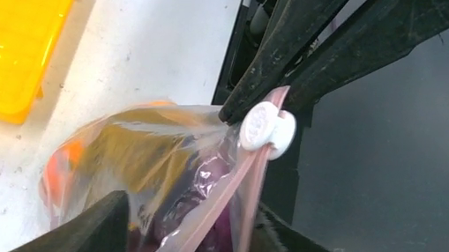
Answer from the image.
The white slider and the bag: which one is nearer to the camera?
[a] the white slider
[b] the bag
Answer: a
